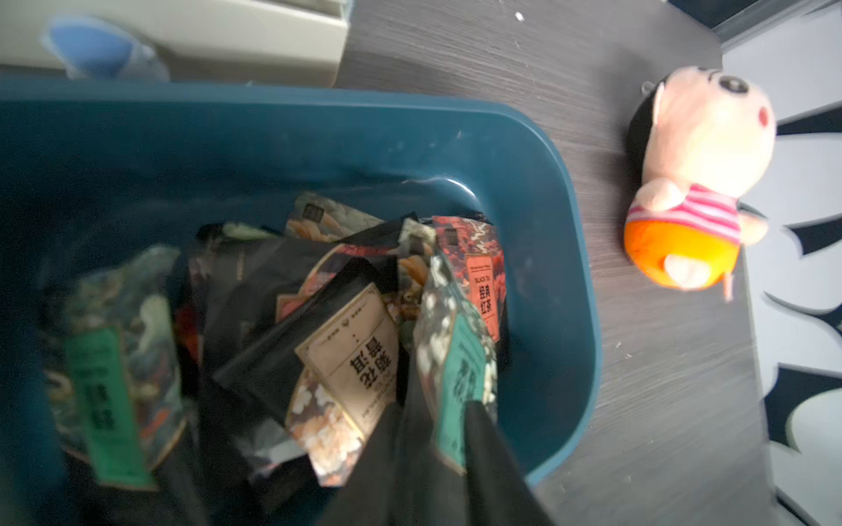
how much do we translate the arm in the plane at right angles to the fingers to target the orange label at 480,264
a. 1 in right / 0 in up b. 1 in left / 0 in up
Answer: a.
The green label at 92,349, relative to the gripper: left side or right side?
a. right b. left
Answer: b.
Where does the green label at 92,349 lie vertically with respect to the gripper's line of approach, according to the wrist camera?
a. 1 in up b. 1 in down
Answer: a.
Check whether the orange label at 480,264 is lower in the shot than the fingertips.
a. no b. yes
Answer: a.
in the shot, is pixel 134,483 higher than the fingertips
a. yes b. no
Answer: b.
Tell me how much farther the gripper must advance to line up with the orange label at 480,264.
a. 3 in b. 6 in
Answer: a.
